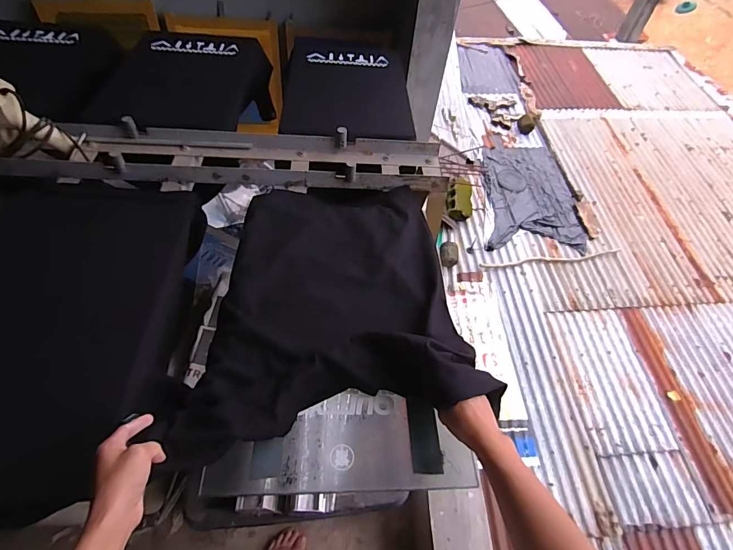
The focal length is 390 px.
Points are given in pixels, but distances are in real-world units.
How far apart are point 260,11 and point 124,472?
2.386 meters

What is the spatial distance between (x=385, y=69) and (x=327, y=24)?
987 millimetres

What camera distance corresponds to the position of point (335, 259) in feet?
2.774

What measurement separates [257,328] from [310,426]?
17.50 inches

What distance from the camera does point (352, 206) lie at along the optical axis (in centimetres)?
98.7

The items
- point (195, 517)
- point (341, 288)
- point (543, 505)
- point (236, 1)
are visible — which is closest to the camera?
point (543, 505)

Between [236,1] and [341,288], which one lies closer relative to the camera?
[341,288]

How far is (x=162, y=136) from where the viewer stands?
1088 millimetres

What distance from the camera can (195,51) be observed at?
4.979 feet

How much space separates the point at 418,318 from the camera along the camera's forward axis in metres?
0.733

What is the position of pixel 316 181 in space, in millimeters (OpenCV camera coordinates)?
(-131, -244, 1012)

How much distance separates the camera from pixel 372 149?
1.120m

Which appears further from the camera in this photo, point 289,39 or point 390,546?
point 289,39

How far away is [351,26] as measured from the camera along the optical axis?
222.1 centimetres

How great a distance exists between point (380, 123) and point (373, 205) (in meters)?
0.411

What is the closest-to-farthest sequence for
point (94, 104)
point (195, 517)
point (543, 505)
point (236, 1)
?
point (543, 505) → point (195, 517) → point (94, 104) → point (236, 1)

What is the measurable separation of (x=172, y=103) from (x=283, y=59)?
85.1 cm

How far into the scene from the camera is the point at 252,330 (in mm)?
713

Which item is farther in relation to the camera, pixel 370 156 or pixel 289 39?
pixel 289 39

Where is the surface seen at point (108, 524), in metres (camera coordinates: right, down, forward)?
(-0.272, 0.263, 0.410)

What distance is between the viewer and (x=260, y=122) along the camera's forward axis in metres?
1.708

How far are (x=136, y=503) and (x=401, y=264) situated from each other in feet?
1.921

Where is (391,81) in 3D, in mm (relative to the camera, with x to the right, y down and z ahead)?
(93, -712, 1433)
